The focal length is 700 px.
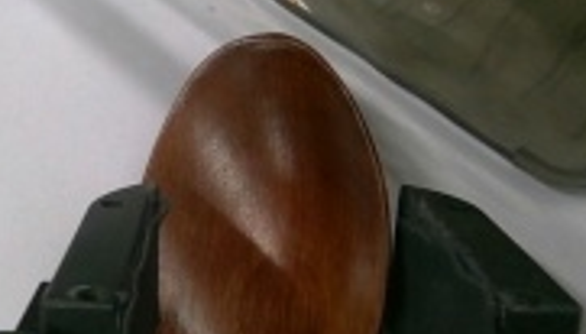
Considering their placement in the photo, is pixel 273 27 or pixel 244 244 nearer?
pixel 244 244

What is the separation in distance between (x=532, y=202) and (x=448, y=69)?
0.03 metres

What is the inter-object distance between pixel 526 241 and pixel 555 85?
26 mm

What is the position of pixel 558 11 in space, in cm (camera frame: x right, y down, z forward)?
(3.2, -1.9, 9.2)

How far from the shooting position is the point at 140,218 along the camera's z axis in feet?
0.26

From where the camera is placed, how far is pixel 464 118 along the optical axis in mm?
120

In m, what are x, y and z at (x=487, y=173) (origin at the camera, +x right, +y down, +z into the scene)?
(0.031, 0.001, 0.119)

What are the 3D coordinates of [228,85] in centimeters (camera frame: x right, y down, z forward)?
(-0.9, -1.1, 9.2)

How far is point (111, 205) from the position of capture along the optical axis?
3.34 inches

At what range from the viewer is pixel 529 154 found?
11.5cm

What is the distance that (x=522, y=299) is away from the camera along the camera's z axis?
0.07 m

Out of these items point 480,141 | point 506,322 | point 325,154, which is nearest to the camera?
point 506,322

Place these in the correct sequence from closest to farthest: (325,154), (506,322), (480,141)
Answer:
(506,322)
(325,154)
(480,141)

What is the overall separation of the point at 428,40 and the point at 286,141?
0.04m

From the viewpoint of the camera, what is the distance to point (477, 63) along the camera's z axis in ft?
0.35

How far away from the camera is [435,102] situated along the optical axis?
0.403 feet

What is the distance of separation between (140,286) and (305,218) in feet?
0.07

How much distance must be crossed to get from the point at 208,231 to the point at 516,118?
0.05 metres

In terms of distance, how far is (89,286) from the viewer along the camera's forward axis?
65 mm

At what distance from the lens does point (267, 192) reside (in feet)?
0.28

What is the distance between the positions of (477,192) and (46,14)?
0.09m

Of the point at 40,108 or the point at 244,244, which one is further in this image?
the point at 40,108

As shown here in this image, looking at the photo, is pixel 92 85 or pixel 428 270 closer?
pixel 428 270
